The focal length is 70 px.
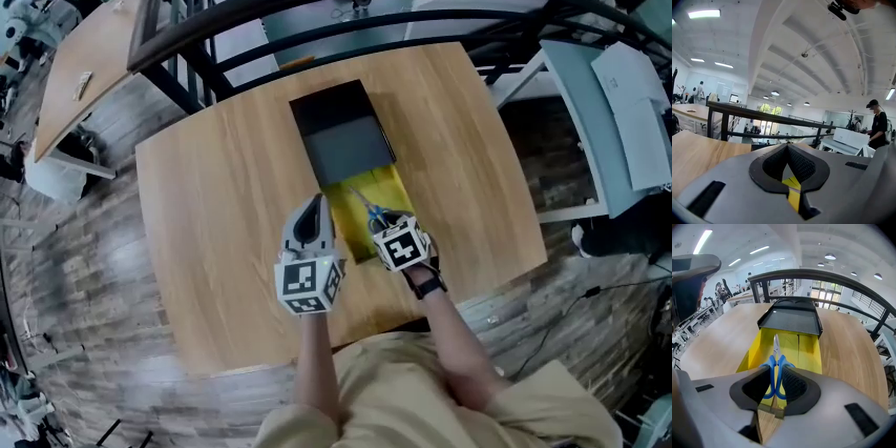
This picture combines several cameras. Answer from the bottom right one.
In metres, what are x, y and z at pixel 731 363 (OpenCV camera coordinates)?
(-0.178, 0.097, 0.179)

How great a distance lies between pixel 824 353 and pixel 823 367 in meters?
0.05

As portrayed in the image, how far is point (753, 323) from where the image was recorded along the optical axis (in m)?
0.32

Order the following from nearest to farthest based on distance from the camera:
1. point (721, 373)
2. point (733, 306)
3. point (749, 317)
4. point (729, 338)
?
point (721, 373) < point (729, 338) < point (749, 317) < point (733, 306)

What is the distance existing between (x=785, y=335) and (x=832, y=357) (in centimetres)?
18.6

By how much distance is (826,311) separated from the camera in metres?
0.39

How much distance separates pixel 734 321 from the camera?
35.8cm

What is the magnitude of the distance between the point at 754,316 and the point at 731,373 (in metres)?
0.33

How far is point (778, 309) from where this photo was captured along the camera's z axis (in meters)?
0.29

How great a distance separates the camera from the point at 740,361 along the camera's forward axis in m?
0.19

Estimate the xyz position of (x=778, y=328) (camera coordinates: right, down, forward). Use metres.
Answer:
(-0.018, -0.025, 0.213)

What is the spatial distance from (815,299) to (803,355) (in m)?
0.52

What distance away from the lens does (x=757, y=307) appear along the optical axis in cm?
47.7

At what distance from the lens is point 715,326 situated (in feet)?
1.10

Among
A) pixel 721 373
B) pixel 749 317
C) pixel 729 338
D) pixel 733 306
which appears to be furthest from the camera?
pixel 733 306

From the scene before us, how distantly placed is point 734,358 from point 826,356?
12.29 inches

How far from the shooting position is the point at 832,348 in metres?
0.21

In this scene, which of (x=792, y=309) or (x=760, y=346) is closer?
(x=760, y=346)

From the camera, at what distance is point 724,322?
1.191 ft

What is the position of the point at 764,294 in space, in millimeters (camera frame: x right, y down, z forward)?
(-186, -425, 583)

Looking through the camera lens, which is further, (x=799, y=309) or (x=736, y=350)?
(x=799, y=309)

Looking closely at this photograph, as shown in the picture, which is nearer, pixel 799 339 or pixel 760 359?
pixel 760 359

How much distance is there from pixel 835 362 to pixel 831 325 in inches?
7.38
